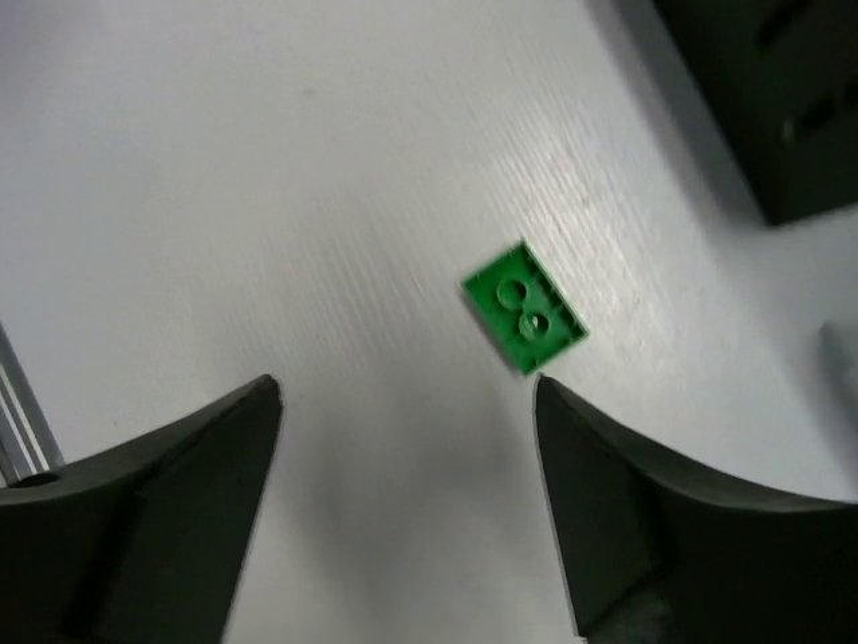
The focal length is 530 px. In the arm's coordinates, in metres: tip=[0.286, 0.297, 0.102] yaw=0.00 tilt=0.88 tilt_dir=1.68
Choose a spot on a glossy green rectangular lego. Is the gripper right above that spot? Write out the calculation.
Glossy green rectangular lego: pixel (516, 298)
Where the gripper would land: (444, 362)
Error right in the image ~ 0.032 m
Error up in the image ~ 0.029 m
Image right, in the arm's axes = (cos(yaw), sin(yaw)) = (cos(0.00), sin(0.00)) = (1.000, 0.000)
Image up, in the arm's axes = (-sin(yaw), cos(yaw)) = (0.000, 1.000)
Move = error right * image right + error up * image up = 0.032 * (1.000, 0.000) + 0.029 * (0.000, 1.000) = (0.032, 0.029) m
Goal = tip + move = (0.286, 0.297) + (0.032, 0.029) = (0.318, 0.326) m
Length of the move = sqrt(0.032**2 + 0.029**2) = 0.043 m
Lined up (within 0.02 m)? 0.043 >= 0.02, so no
